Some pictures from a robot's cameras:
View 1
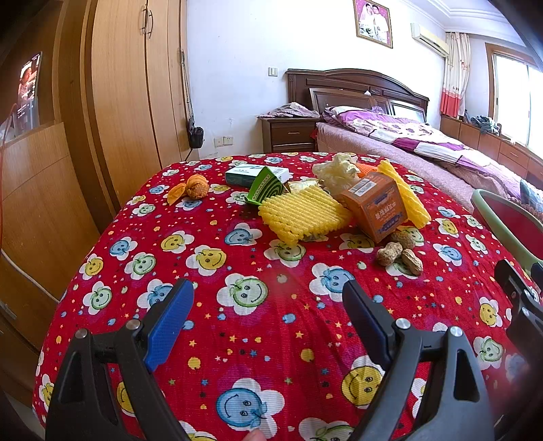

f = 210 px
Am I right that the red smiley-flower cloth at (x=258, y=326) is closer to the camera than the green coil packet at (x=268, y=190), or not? Yes
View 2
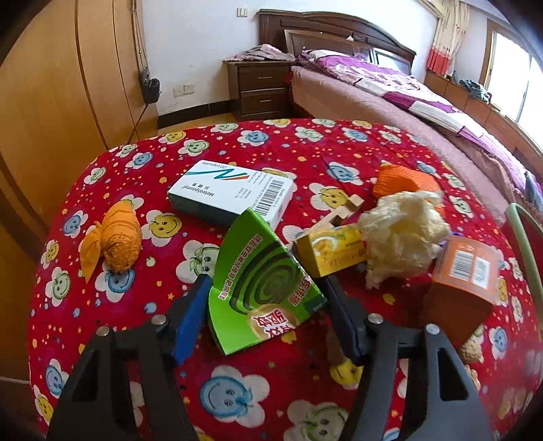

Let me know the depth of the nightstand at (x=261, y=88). 1.292 metres
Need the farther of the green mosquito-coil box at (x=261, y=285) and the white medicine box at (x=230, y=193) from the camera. The white medicine box
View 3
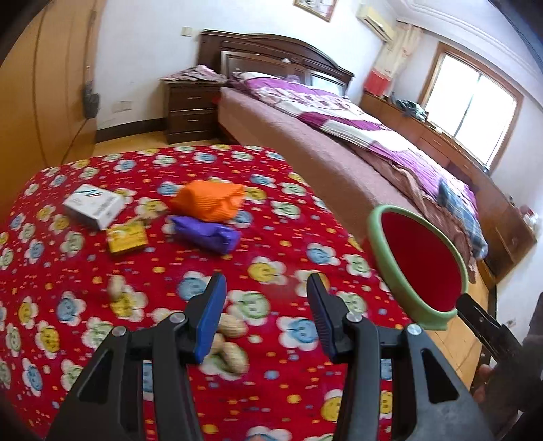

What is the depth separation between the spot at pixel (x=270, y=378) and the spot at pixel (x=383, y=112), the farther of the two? 2.348 metres
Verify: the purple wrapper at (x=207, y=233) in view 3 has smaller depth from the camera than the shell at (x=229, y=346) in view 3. No
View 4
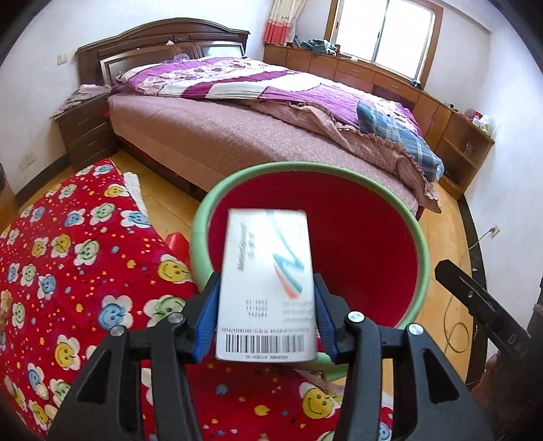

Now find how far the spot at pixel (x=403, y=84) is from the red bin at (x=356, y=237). 2.696 metres
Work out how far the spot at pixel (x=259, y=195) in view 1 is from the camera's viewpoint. 0.267 metres
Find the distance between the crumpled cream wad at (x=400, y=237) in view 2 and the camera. 0.100 metres
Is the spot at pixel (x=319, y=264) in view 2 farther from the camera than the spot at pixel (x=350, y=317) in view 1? Yes
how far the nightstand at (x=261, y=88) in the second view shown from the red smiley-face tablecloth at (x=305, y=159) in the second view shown 1.420 metres
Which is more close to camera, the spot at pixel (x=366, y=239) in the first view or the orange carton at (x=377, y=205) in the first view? The orange carton at (x=377, y=205) in the first view
